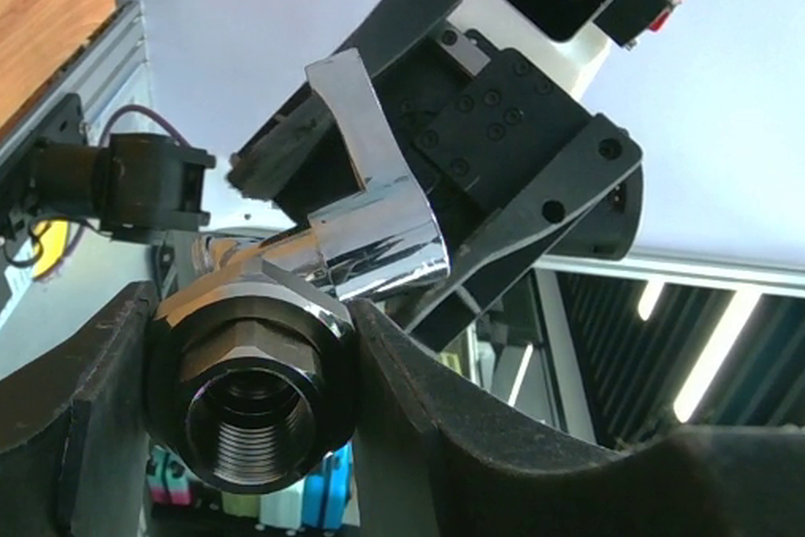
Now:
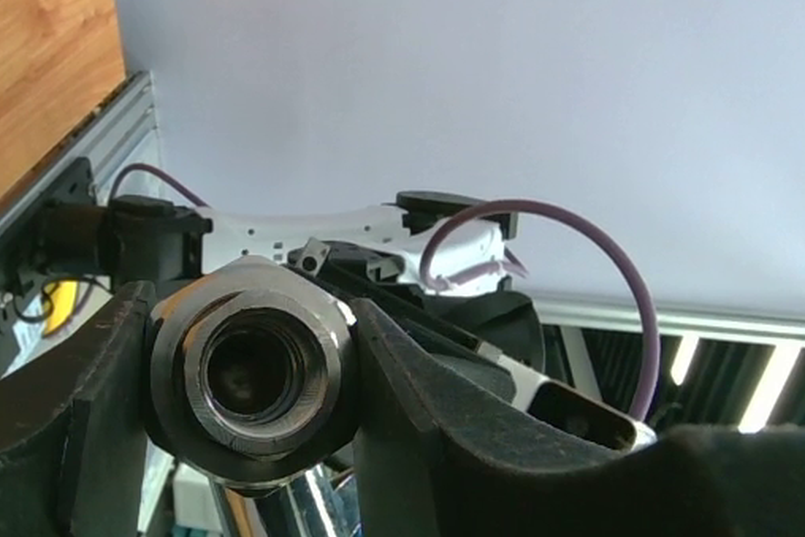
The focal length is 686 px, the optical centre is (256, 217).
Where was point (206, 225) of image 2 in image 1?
[208, 160]
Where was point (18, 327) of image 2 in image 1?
[9, 271]
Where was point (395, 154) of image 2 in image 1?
hidden
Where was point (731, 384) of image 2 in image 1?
[691, 326]
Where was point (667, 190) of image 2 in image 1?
[666, 138]
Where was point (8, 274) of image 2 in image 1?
out of view
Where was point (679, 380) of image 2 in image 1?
[642, 321]
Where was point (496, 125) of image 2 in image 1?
hidden
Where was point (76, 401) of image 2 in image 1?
on the gripper
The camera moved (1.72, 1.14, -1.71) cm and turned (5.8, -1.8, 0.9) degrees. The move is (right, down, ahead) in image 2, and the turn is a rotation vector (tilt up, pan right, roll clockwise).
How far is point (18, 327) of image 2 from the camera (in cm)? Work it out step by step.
Same point in image 1: (9, 271)
Lens distortion: small
Without the rotation = (9, 271) rotated by (-5.8, 1.8, -0.9) degrees = (31, 344)
Shift in y = 344 − 327 = 17 px
Pixels from centre = 344 − 217 = 127 px
Depth = (focal length × move down − pixels from centre × move ahead) / shift = (686 × 1.14 − 127 × (-1.71)) / 17 = (782.04 − (-217.17)) / 17 = 999.21 / 17 = 58.8 cm
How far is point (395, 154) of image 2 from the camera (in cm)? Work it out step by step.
Same point in image 1: hidden, so can't triangulate
Depth by eye ≈ 83.7 cm
